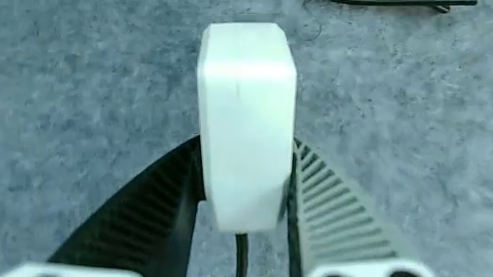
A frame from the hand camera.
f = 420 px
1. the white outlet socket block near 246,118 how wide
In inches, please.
0.9
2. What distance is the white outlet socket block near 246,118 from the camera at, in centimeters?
10.1
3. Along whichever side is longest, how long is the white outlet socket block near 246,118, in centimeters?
5.9
